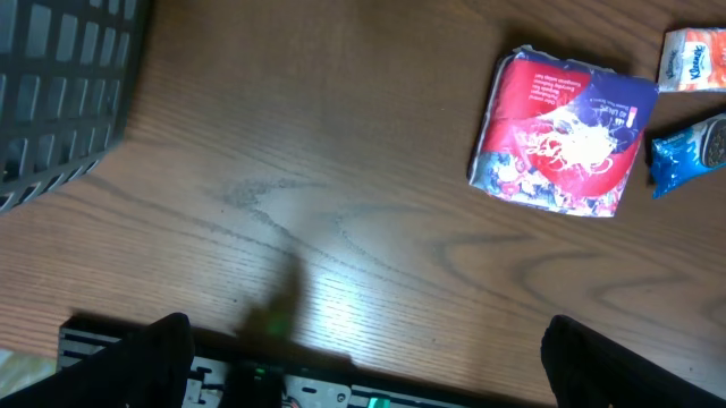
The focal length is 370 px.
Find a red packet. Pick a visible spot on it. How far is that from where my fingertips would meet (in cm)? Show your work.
Where the fingertips would meet: pixel (361, 335), depth ≈ 9.5 cm
Red packet: pixel (564, 135), depth ≈ 30.5 cm
Forward = object depth − fingertip depth = 30.5 − 9.5 = 21.0 cm
Right of the fingertips ≈ 16.7 cm
Down from the fingertips ≈ -9.2 cm
Distance = √(forward² + right² + down²) = √(21.0² + 16.7² + (-9.2)²) = 28.4 cm
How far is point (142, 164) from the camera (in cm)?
34.3
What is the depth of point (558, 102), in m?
0.297
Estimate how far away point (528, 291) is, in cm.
40.7
